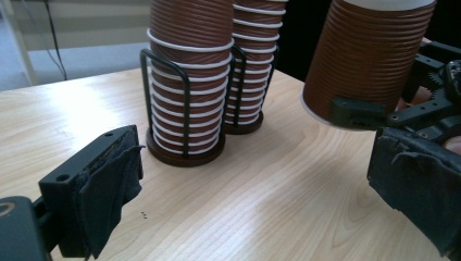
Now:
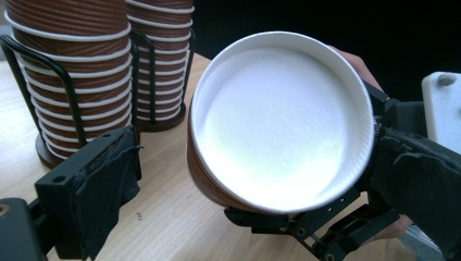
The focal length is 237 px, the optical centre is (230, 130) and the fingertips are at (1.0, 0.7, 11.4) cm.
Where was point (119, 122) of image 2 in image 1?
[214, 122]
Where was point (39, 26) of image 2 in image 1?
[173, 40]
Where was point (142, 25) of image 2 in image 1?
[239, 39]
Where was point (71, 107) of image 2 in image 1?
[184, 105]
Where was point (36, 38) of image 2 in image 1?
[169, 50]
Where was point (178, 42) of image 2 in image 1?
[266, 54]
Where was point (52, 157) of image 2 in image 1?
[157, 147]
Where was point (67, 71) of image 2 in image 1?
[188, 76]
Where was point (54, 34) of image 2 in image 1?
[183, 46]
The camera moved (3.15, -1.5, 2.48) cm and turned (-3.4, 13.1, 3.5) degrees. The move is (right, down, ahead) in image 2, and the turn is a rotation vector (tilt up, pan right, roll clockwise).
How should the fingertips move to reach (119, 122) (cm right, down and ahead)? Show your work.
Same point in image 1: (214, 122)
Lens distortion: small
Without the rotation = (214, 122) rotated by (3.4, -13.1, -3.5) degrees = (157, 110)
Disparity in x = 157 - 119 = 38 px
Pixels from centre = 157 - 230 = -73 px
Depth = (focal length × move right - pixels from centre × move ahead) / disparity = (237 × 3.15 - (-73) × 2.48) / 38 = (746.55 - (-181.04)) / 38 = 927.59 / 38 = 24.4 cm
Right of the camera ≈ -11.6 cm
Down from the camera ≈ -0.9 cm
Offset = (right, down, depth) - fingertips = (-11.6, -0.9, 24.4) - (1.0, 0.7, 11.4) = (-12.6, -1.6, 13.0) cm
Between the fingers? no
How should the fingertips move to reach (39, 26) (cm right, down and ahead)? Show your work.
Same point in image 1: (173, 40)
Lens distortion: small
Without the rotation = (173, 40) rotated by (3.4, -13.1, -3.5) degrees = (102, 20)
Disparity in x = 102 - 39 = 63 px
Pixels from centre = 102 - 230 = -128 px
Depth = (focal length × move right - pixels from centre × move ahead) / disparity = (237 × 3.15 - (-128) × 2.48) / 63 = (746.55 - (-317.44)) / 63 = 1063.99 / 63 = 16.9 cm
Right of the camera ≈ -13.8 cm
Down from the camera ≈ -7.5 cm
Offset = (right, down, depth) - fingertips = (-13.8, -7.5, 16.9) - (1.0, 0.7, 11.4) = (-14.8, -8.2, 5.5) cm
Between the fingers? no
